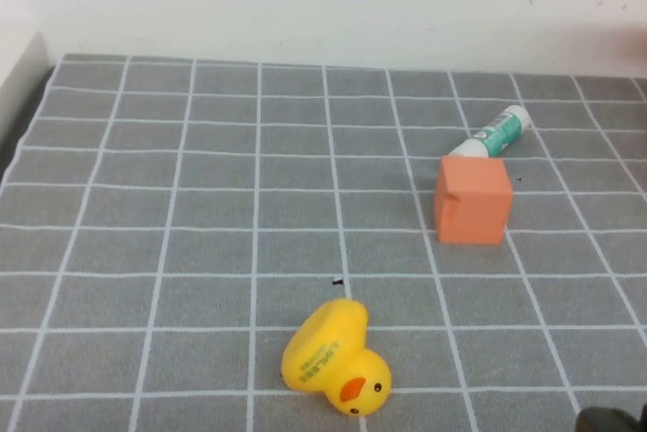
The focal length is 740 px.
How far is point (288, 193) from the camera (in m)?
0.43
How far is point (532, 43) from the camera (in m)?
0.56
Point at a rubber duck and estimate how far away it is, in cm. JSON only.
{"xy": [327, 356], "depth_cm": 29.8}
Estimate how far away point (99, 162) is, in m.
0.44
